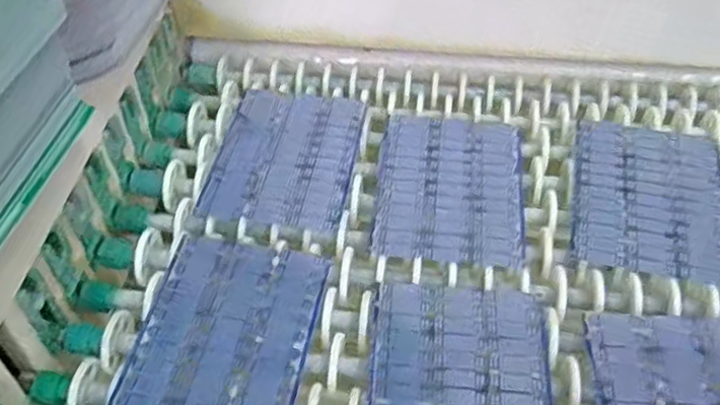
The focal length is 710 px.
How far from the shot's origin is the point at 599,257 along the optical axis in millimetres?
497

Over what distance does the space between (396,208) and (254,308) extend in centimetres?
12.8

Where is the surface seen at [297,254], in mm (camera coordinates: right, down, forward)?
(-43, 36, 494)

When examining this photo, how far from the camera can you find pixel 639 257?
0.493 m

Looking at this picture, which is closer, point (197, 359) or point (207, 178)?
point (197, 359)

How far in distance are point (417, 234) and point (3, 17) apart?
0.290 m

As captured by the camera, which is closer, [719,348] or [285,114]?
[719,348]

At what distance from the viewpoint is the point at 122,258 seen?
20.72 inches

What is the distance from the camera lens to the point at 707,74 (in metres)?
0.637

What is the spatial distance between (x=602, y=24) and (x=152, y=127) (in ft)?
1.292

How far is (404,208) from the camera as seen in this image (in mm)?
519

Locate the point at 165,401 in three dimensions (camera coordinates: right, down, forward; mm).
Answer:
(-115, 118, 422)

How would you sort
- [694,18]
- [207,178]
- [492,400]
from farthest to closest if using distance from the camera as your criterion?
[694,18]
[207,178]
[492,400]

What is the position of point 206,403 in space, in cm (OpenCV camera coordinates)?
(-9.0, 11.8, 41.9)

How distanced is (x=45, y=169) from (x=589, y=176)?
0.376m

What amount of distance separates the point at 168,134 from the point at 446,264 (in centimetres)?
27.6

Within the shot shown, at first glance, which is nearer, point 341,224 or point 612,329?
point 612,329

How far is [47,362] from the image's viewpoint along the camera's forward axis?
45.3 cm

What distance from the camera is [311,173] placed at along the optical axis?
54.4cm

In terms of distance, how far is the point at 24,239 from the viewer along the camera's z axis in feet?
1.362

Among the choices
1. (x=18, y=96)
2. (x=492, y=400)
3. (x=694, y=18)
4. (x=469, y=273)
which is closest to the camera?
(x=18, y=96)

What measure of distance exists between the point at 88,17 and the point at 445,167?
0.272m

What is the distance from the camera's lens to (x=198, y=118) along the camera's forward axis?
598 mm
